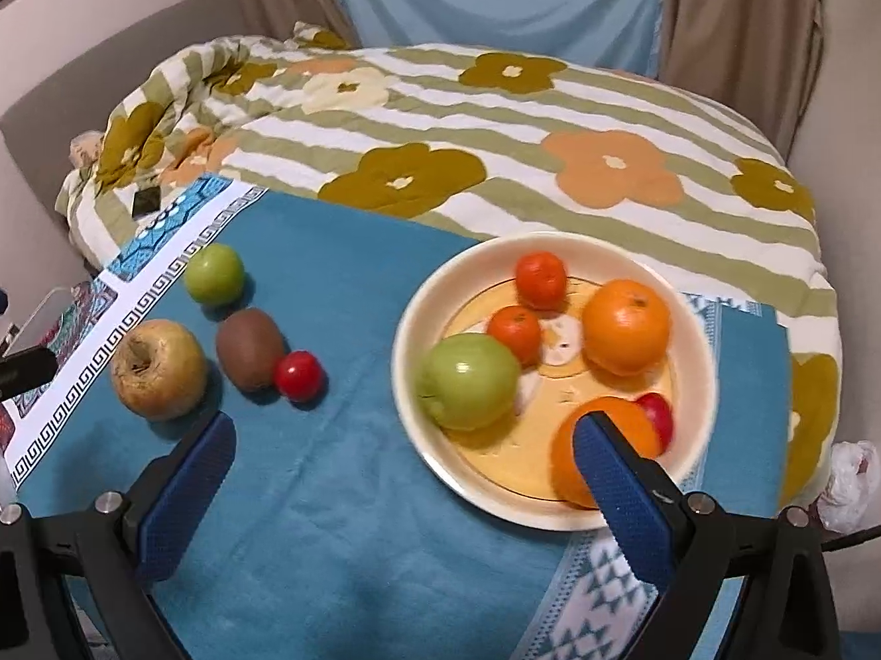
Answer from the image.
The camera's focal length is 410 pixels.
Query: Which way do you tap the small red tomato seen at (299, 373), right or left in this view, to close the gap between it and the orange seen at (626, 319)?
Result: Right.
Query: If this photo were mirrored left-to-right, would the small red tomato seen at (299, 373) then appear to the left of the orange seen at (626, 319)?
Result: No.
